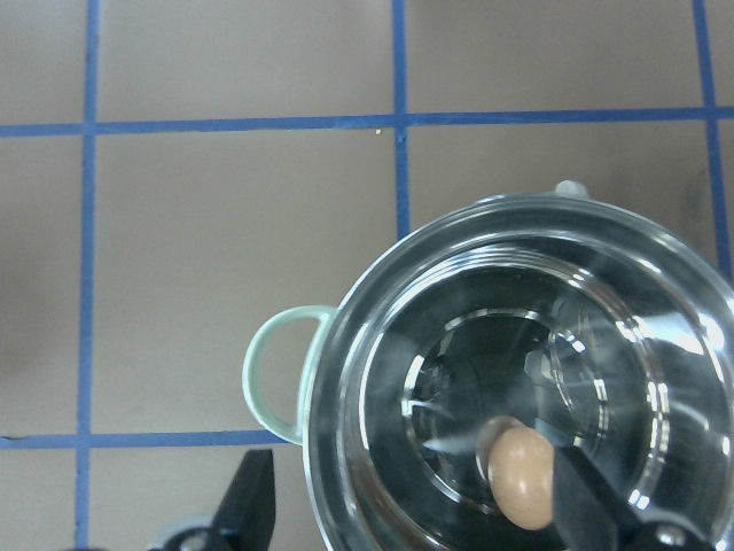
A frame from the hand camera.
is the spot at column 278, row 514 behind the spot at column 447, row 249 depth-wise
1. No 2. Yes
2.
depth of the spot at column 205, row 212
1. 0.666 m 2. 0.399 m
2.
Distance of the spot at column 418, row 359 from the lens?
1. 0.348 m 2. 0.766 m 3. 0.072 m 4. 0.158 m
1.
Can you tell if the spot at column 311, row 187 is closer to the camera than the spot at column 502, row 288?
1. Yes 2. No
2.
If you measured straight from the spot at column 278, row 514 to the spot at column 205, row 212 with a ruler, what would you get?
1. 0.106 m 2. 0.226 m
2.
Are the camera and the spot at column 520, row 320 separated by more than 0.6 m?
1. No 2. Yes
1.
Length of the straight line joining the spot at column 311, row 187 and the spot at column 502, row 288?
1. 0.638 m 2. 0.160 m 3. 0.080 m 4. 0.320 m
2.
